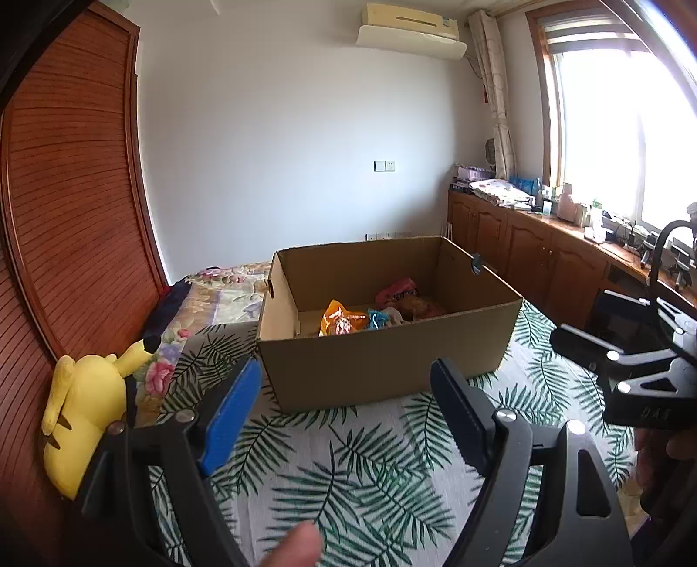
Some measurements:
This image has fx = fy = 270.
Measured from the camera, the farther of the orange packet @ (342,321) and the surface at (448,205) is the surface at (448,205).
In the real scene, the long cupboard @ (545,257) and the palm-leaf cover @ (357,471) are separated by 152.3cm, point to point.
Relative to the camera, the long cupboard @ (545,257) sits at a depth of 120.5cm.
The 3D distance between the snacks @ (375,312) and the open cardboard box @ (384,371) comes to 13.9cm.
